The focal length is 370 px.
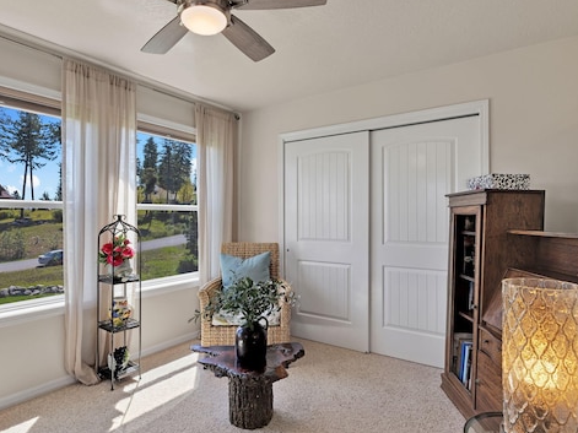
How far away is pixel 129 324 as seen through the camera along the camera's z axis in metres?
2.87

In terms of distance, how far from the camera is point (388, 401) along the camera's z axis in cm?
261

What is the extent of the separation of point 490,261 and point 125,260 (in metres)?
2.56

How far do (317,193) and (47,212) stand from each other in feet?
7.95

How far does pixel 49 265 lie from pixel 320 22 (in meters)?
2.65

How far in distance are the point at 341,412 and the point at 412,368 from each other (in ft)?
3.37

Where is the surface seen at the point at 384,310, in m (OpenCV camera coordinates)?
(0.88, 0.87, 3.49)

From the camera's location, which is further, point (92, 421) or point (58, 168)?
point (58, 168)

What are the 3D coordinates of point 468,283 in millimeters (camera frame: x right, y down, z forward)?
(1300, 489, 2761)

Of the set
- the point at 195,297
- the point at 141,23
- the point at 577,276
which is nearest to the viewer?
the point at 577,276

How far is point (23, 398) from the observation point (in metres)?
2.48

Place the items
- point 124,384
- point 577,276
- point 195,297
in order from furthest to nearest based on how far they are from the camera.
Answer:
1. point 195,297
2. point 124,384
3. point 577,276

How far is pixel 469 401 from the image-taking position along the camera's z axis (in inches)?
94.2

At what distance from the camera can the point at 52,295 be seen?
2808 millimetres

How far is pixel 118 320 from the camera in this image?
280 cm

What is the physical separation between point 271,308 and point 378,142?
1.96 meters

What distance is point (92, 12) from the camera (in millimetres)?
2158

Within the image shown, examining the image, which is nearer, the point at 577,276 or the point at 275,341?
the point at 577,276

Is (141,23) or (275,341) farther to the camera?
(275,341)

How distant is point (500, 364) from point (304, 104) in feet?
9.41

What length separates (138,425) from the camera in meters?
2.24

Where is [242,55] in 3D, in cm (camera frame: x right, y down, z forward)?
(-36, -124, 279)

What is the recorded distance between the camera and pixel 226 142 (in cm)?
417
